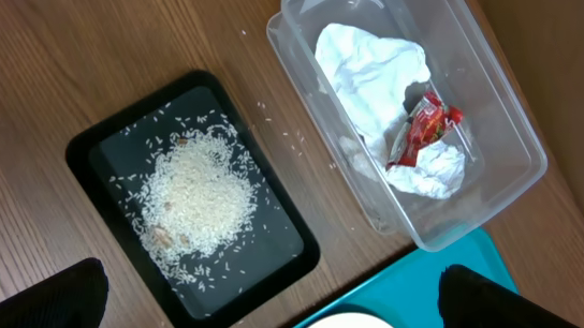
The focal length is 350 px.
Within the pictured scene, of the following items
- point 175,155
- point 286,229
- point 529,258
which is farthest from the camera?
point 529,258

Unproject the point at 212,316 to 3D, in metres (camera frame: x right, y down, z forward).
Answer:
(-0.099, 0.188, 0.427)

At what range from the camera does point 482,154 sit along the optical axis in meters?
0.48

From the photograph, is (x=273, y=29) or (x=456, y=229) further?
(x=273, y=29)

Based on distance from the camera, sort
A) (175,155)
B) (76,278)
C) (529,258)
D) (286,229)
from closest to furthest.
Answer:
(76,278) < (175,155) < (286,229) < (529,258)

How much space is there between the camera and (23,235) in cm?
37.9

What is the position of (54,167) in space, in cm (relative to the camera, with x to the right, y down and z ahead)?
(-27.4, 0.4, 38.6)

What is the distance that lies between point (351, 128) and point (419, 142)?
0.12 m

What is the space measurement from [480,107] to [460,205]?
0.12 metres

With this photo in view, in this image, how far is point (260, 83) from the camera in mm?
440

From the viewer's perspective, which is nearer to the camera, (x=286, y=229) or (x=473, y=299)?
(x=473, y=299)

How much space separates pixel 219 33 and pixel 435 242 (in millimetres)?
349

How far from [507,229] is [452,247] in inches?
3.72

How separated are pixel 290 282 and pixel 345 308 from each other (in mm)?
84

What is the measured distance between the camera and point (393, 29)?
473mm

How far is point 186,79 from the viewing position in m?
0.42

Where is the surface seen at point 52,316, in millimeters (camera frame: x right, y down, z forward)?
(-50, 32, 71)

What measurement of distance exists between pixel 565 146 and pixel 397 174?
27.6 cm

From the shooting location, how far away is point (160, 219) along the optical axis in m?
0.41

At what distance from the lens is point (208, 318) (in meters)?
0.43

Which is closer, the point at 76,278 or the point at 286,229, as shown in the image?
the point at 76,278

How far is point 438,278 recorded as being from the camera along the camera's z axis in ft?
1.62

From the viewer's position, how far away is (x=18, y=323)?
0.06 metres
